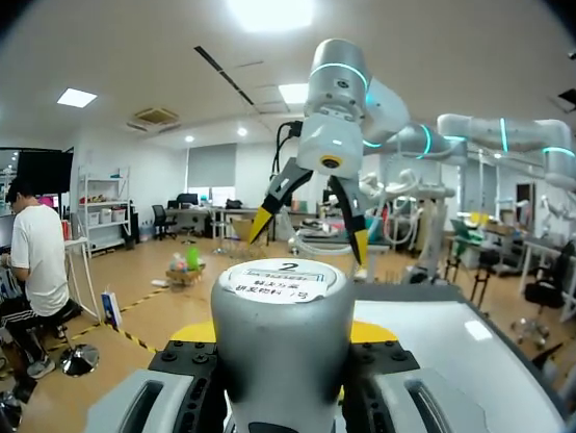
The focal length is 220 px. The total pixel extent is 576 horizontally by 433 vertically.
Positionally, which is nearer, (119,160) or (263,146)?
(119,160)

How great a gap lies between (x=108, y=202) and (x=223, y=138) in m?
3.029

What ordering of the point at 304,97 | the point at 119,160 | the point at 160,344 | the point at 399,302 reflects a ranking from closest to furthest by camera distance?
the point at 399,302, the point at 160,344, the point at 304,97, the point at 119,160

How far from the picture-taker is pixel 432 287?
1.943 feet

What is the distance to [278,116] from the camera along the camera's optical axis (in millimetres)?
3808

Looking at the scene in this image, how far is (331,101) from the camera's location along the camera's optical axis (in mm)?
277

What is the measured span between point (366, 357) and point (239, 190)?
548.1cm

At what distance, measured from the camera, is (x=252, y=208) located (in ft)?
17.076

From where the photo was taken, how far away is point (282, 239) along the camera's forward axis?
17.205 ft

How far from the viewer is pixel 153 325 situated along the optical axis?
4.662ft

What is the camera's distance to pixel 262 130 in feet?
14.926

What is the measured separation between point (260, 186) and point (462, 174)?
4.791 meters

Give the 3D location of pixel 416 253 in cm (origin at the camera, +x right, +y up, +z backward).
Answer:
(268.8, -74.4, -400.7)

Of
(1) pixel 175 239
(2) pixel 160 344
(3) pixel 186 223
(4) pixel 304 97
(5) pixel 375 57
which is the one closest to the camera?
(2) pixel 160 344

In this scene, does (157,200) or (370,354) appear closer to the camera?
(370,354)

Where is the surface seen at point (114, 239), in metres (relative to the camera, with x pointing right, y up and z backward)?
(-3.591, -0.433, -3.516)

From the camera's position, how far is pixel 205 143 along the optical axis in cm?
516.0

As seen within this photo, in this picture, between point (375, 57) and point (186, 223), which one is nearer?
point (375, 57)

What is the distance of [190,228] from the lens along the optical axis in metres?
5.139

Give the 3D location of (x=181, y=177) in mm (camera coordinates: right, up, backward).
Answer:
(-2930, 1102, -5516)

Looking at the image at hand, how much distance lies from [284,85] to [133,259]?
3.607 m

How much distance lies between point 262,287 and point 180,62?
2.880 m

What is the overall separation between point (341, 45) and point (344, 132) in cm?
20.6
